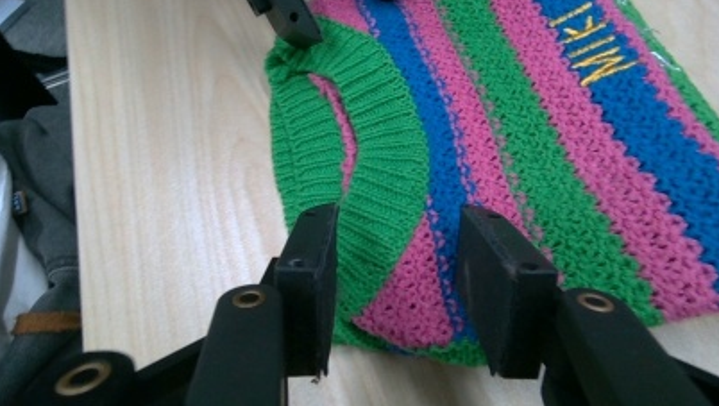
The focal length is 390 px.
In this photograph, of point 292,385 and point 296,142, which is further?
point 296,142

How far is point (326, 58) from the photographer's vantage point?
0.507 ft

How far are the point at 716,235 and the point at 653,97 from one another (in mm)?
42

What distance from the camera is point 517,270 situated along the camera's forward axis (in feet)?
0.218

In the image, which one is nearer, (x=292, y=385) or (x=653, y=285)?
(x=653, y=285)

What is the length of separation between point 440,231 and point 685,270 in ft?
0.179

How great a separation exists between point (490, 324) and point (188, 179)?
0.122m

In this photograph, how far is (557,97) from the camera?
11.9 centimetres

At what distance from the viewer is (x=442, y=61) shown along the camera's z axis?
146 millimetres

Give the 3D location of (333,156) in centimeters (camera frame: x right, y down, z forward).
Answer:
(-0.9, -1.6, 13.1)

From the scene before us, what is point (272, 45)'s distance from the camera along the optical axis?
172 millimetres

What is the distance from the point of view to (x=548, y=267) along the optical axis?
0.220ft

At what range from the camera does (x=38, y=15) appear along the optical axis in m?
1.194

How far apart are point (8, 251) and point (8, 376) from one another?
0.235 ft

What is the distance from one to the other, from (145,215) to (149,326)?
4.2 cm

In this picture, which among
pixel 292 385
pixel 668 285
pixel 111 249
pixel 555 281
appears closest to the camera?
pixel 555 281

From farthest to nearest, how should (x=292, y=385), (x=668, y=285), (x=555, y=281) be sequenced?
(x=292, y=385) > (x=668, y=285) > (x=555, y=281)

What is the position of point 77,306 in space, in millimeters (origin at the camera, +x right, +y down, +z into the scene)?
(-171, 63, 234)

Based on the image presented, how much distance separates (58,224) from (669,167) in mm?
318

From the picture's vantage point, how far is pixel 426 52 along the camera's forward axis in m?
0.149

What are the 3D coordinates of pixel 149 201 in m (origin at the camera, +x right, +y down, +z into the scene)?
(-0.080, -0.001, 0.148)

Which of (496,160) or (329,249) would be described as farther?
(496,160)

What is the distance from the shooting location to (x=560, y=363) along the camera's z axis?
0.064 metres
